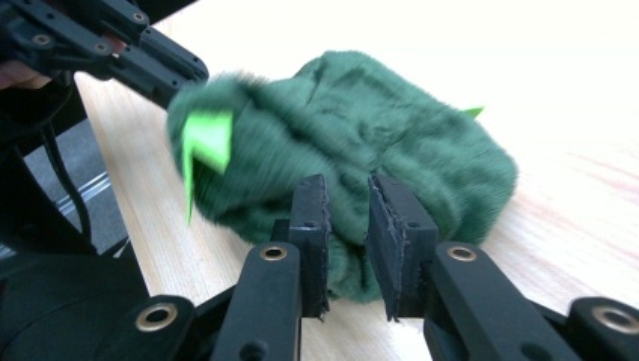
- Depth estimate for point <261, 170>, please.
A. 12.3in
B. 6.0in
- B.
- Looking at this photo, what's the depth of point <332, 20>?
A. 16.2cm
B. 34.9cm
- B.
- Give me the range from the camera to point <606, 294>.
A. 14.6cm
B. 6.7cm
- A.
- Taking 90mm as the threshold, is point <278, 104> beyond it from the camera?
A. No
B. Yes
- B.
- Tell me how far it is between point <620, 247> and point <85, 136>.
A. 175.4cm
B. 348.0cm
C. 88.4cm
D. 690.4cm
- A.
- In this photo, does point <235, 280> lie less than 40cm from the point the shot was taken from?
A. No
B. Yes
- B.
